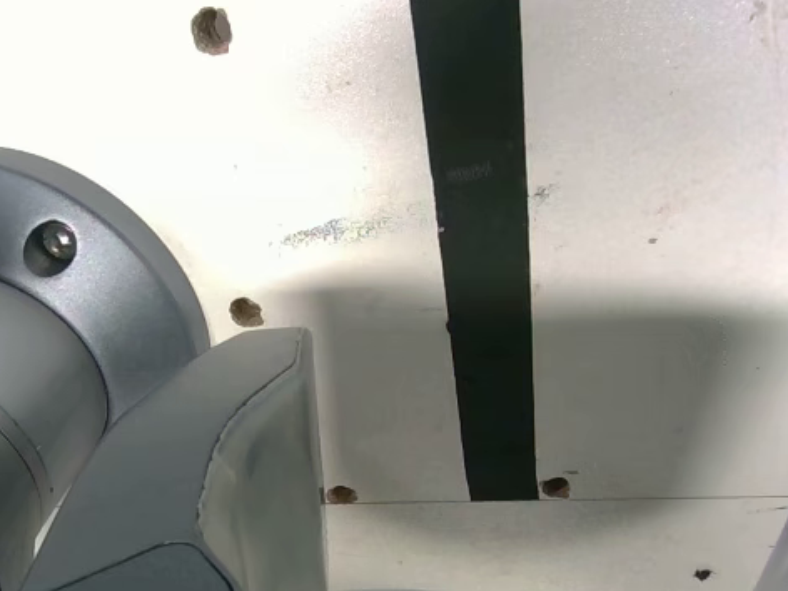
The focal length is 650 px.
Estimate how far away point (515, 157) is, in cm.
13.9
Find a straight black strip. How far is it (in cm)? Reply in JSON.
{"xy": [484, 244], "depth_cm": 15.1}
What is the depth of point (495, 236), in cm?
15.0
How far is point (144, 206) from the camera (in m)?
0.161
